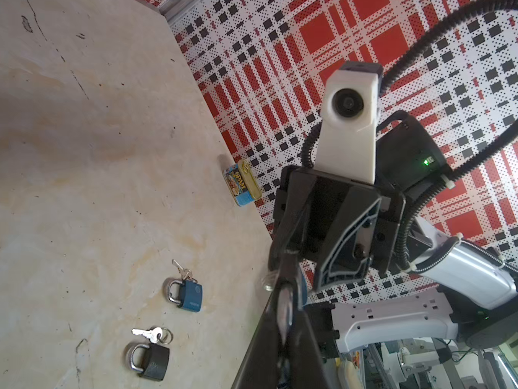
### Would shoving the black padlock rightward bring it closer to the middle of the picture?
Yes.

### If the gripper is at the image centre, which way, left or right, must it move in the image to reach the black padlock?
Left.

